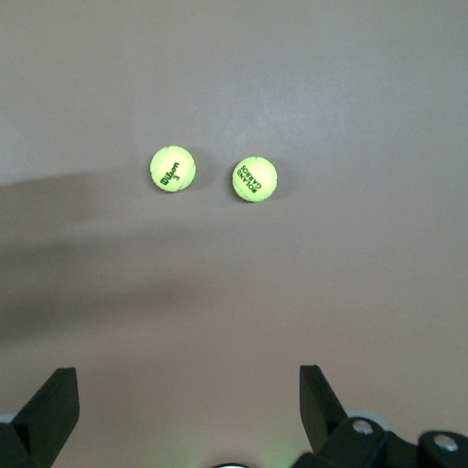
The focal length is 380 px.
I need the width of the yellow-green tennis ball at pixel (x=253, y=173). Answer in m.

0.065 metres

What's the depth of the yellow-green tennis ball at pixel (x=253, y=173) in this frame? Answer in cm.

55.1 centimetres

